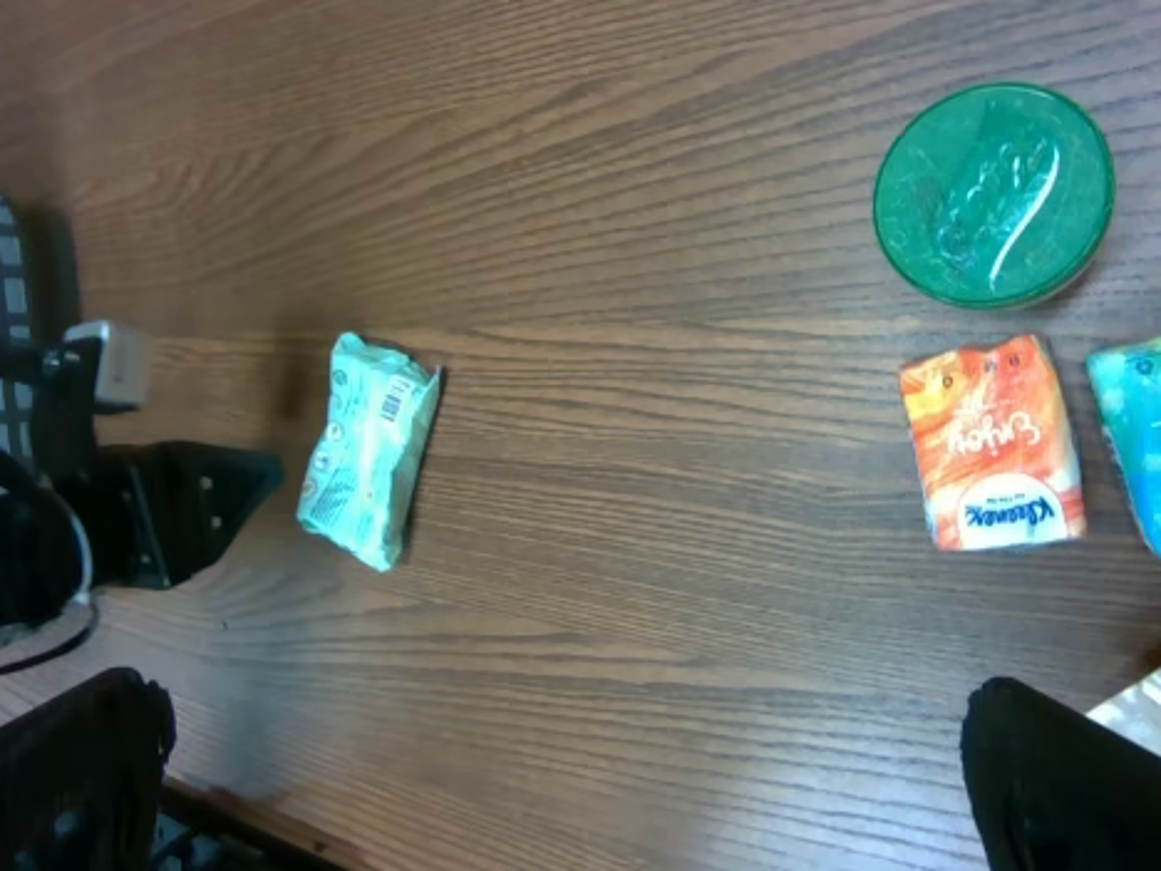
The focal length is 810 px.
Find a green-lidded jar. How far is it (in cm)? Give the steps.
Position in the image: (998, 179)
Edge pixels: (994, 85), (994, 306)
Size in pixels = 306 − 85 = 221 px
Real size ≈ 6.4 cm
Depth = focal length × real size / size in pixels = 810 × 6.4 / 221 = 23.5 cm
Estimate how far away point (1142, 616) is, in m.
0.297
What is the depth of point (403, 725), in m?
0.507
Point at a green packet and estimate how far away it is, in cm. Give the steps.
Position in the image: (358, 485)
Edge pixels: (343, 547), (391, 352)
Size in pixels = √((391 − 343)² + (547 − 352)²) = 201 px
Real size ≈ 12.5 cm
Depth = focal length × real size / size in pixels = 810 × 12.5 / 201 = 50.4 cm
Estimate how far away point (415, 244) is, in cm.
46.4
